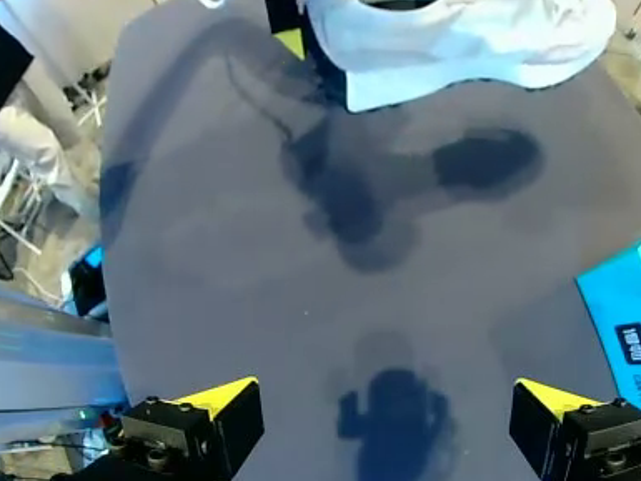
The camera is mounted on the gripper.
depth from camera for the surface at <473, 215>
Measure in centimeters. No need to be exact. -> 42 cm
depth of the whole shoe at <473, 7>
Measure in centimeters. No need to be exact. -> 17 cm
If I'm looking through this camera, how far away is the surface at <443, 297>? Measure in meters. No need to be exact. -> 0.40 m
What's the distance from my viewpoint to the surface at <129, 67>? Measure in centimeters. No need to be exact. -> 66 cm
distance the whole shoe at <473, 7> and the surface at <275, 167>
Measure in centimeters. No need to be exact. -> 36 cm
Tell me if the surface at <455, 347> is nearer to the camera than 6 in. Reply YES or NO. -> NO
